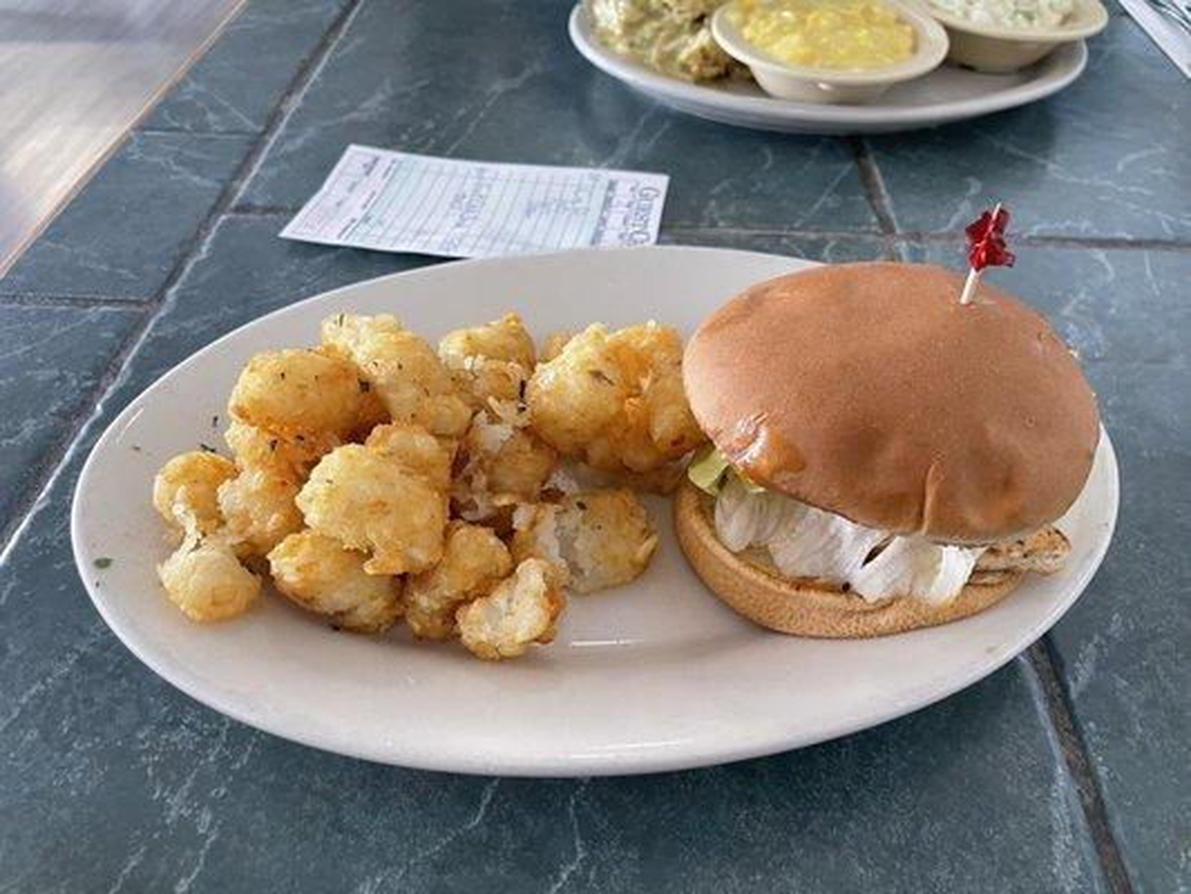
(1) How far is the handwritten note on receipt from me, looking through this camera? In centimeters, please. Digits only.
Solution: 66.4
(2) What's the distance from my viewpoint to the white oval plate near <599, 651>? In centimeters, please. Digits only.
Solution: 46.0
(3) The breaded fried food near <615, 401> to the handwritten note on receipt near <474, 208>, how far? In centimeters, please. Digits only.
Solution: 21.0
